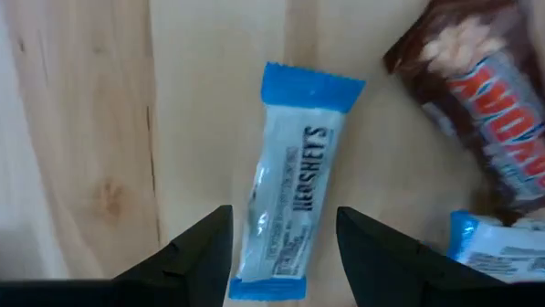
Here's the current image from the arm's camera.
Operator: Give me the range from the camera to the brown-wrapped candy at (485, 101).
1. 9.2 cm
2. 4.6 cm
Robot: 1
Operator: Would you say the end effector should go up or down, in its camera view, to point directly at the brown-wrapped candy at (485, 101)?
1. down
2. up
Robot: 2
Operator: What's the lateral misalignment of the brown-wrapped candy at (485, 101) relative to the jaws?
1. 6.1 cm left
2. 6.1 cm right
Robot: 2
